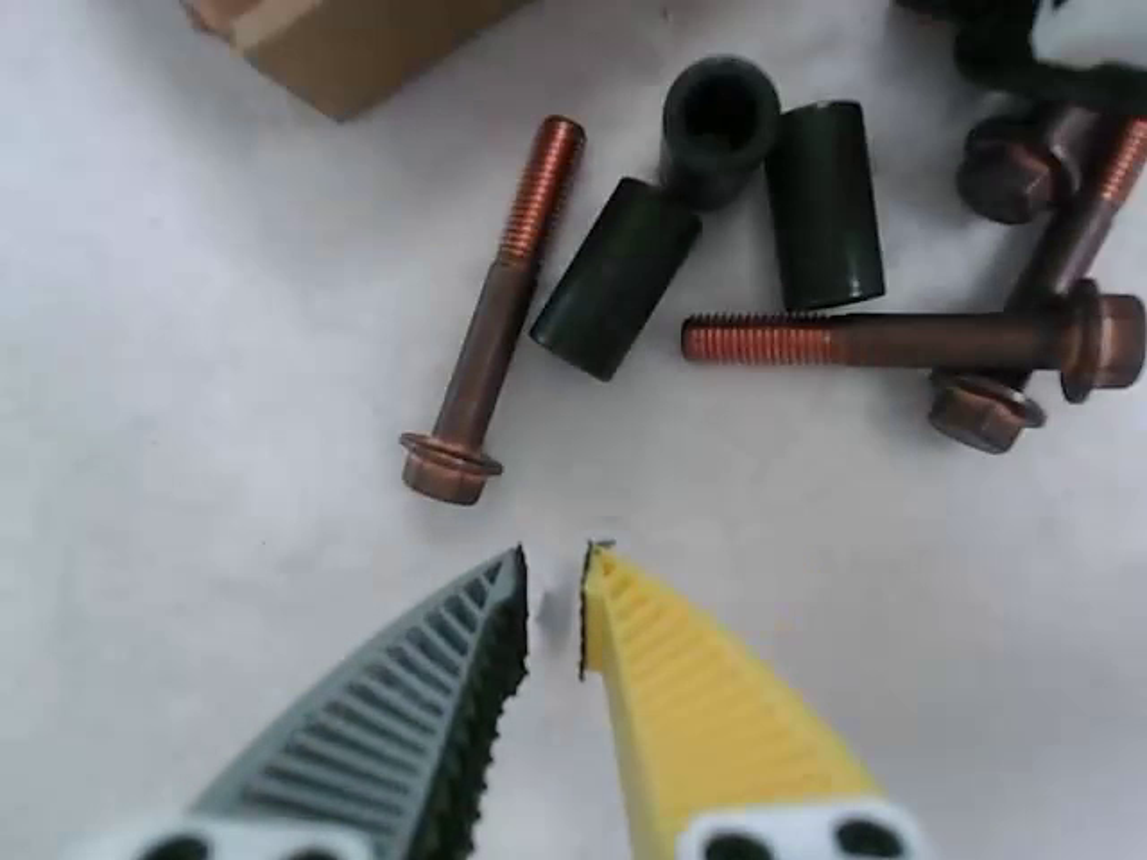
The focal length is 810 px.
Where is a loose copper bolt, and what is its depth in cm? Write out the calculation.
Pixel: (493, 323)
Endpoints: (440, 499), (525, 163)
Size in the image = √((525 − 440)² + (499 − 163)²) = 347 px
True size ≈ 6.5 cm
Distance = focal length × true size / size in the image = 810 × 6.5 / 347 = 15.2 cm
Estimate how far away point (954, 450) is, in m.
0.155
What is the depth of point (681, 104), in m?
0.124
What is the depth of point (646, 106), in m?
0.155
